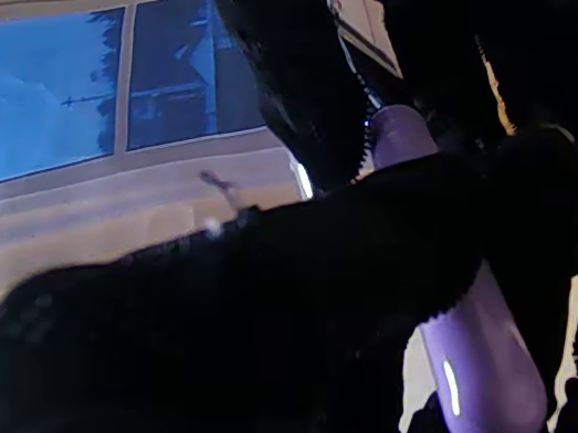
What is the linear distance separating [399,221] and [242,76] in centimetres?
61.7

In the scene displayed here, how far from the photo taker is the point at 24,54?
2.495 feet

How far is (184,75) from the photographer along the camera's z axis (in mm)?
695

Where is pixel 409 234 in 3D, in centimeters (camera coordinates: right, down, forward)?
(1.7, 0.2, 8.2)

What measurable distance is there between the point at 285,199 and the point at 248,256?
50.4 centimetres

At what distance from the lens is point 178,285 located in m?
0.070

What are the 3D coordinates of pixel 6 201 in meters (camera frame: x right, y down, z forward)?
(-0.262, -0.014, 0.652)

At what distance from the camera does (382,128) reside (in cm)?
13.5

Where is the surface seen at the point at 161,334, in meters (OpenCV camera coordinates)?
(-0.013, 0.012, 0.067)

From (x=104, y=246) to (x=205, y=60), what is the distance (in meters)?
0.238

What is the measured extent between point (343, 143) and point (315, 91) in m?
0.012

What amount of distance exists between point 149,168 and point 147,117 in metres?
0.068

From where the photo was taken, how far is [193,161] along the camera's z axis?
0.624 meters

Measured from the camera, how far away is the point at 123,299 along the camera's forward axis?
0.226 ft

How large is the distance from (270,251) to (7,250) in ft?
1.976

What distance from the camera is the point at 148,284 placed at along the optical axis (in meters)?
0.070

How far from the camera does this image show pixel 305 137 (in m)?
0.129

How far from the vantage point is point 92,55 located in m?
0.741
